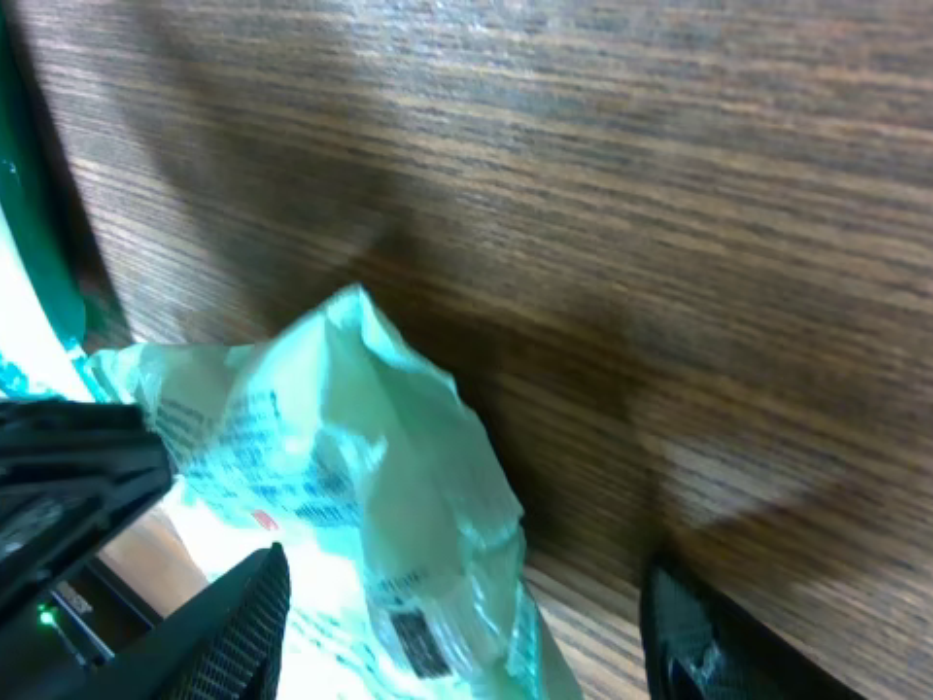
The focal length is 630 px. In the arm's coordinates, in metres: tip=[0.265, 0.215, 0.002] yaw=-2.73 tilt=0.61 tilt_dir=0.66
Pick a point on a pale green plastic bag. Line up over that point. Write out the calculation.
Pale green plastic bag: at (327, 440)
Where the gripper would land: (464, 579)
Gap right in the image ≈ -0.020 m
Gap up in the image ≈ 0.021 m
Image right, in the arm's axes = (cos(yaw), sin(yaw)) = (cos(-2.73), sin(-2.73)) = (-0.916, -0.400)
Image up, in the arm's axes = (-sin(yaw), cos(yaw)) = (0.400, -0.916)
Move = gap right · image right + gap up · image up = -0.020 · (-0.916, -0.400) + 0.021 · (0.400, -0.916) = (0.027, -0.011) m
Goal = tip + move = (0.265, 0.215) + (0.027, -0.011) = (0.292, 0.204) m
Distance to move = √(0.027² + (-0.011)²) = 0.029 m
Already lined up (within 0.02 m)? 0.029 ≥ 0.02, so no
